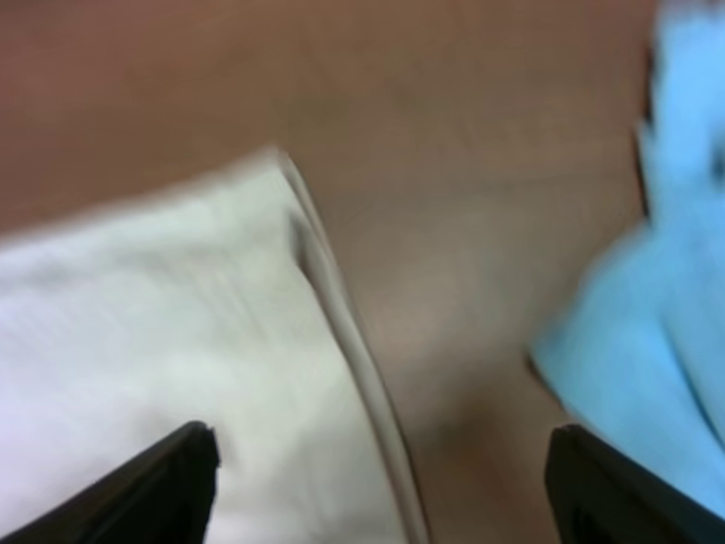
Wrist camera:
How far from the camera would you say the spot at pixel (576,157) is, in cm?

19.8 cm

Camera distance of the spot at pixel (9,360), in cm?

22.8 cm

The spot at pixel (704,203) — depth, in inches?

6.4 in

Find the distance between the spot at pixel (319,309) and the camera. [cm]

20.6 cm

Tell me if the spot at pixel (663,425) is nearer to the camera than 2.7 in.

no

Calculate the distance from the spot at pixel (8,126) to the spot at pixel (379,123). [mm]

195 mm

